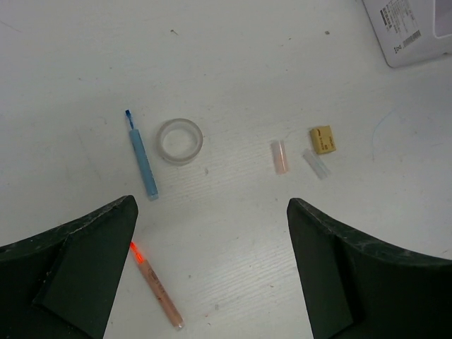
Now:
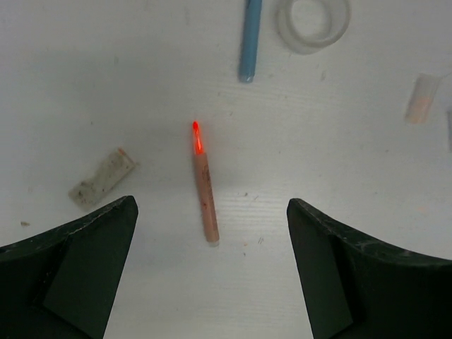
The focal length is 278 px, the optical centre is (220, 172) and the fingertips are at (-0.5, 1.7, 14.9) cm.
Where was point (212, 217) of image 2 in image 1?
[170, 306]
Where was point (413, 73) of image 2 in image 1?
[265, 142]
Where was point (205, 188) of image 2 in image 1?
[155, 285]
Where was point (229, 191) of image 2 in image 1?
[175, 279]
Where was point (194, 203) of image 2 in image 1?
[153, 301]
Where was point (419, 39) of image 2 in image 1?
[256, 122]
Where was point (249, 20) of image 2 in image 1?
[139, 160]
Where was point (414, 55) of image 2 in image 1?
[259, 132]
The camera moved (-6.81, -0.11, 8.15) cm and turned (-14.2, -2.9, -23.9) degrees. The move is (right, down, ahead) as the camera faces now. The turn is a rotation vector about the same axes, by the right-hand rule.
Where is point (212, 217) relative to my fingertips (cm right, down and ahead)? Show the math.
In image 1: (170, 306)
Lens distortion: small
With the camera's turn undone = (170, 306) rotated by (14.2, 2.9, 23.9) degrees = (155, 204)
Shift in x = 155 - 212 = -57 px
Pixels from centre = 155 - 220 = -65 px
Depth = (focal length · move right - pixels from centre · move ahead) / shift = (278 · (-6.81) - (-65) · 8.15) / (-57) = (-1893.18 - (-529.75)) / (-57) = -1363.43 / (-57) = 23.9 cm
Right of the camera = (x - centre x) · depth / focal length = (212 - 220) · 23.9 / 278 = -0.7 cm
Down from the camera = (y - centre y) · depth / focal length = (217 - 172) · 23.9 / 278 = 3.9 cm
Offset = (right, down, depth) - fingertips = (-0.7, 3.9, 23.9) - (-0.5, 1.7, 14.9) = (-0.2, 2.2, 9.0) cm
Between the fingers? no
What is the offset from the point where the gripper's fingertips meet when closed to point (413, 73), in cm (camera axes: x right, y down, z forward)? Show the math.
In image 1: (265, 142)
Lens distortion: small
With the camera's turn undone = (265, 142) rotated by (14.2, 2.9, 23.9) degrees = (305, 96)
Shift in x = 305 - 413 = -108 px
Pixels from centre = 305 - 220 = 85 px
Depth = (focal length · move right - pixels from centre · move ahead) / shift = (278 · (-6.81) - 85 · 8.15) / (-108) = (-1893.18 - 692.75) / (-108) = -2585.93 / (-108) = 23.9 cm
Right of the camera ≈ 16.8 cm
Down from the camera ≈ -8.6 cm
Offset = (right, down, depth) - fingertips = (16.8, -8.6, 23.9) - (-0.5, 1.7, 14.9) = (17.3, -10.3, 9.0) cm
Between the fingers? no
